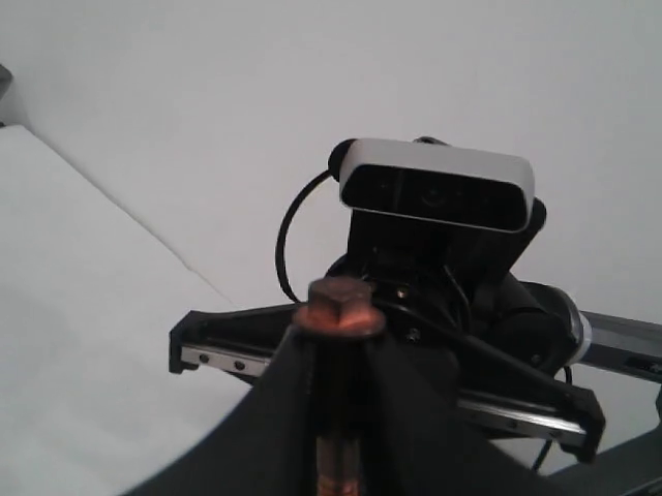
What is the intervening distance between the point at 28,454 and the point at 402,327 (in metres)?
0.356

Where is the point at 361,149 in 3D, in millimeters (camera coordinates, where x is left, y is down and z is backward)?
(-10, -27, -179)

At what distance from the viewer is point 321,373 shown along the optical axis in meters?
0.100

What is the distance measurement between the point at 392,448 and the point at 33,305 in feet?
1.721

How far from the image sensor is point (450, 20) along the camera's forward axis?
61.9 centimetres

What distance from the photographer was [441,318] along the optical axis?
0.181 metres

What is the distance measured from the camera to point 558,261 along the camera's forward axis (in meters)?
0.694

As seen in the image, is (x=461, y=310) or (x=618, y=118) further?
(x=618, y=118)

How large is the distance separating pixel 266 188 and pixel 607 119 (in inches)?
17.28

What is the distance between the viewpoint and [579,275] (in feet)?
2.249

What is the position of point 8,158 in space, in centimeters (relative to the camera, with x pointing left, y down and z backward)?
(40.4, -8.4, -64.6)

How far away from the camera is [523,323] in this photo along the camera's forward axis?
22.6 cm

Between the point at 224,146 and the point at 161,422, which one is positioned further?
the point at 224,146

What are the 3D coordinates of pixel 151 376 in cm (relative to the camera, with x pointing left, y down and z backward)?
(18.9, 15.8, -53.8)

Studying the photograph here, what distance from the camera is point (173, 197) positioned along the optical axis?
72.1 centimetres

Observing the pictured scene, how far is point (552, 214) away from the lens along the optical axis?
0.674m

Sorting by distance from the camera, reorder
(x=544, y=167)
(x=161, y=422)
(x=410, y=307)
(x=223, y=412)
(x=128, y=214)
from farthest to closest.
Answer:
(x=128, y=214) → (x=544, y=167) → (x=223, y=412) → (x=161, y=422) → (x=410, y=307)

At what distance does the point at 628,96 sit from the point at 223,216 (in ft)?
1.760

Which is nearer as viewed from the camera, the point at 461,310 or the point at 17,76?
the point at 461,310

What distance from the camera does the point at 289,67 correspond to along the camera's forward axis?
65.4 cm

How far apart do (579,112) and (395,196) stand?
54.9 cm

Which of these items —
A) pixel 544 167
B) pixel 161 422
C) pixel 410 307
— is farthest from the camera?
pixel 544 167

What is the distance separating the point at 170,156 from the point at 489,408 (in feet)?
2.032
